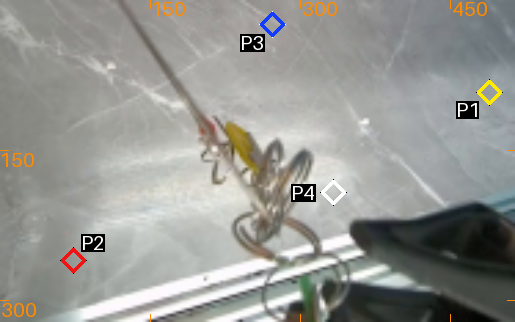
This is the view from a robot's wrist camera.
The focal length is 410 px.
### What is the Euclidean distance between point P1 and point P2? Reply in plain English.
Somewhere around 47.2 cm.

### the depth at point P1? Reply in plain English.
Depth: 46.7 cm.

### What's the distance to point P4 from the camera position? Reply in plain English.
Somewhere near 44.7 cm.

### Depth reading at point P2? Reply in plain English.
I'd estimate 39.1 cm.

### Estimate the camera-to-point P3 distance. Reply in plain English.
Roughly 36.4 cm.

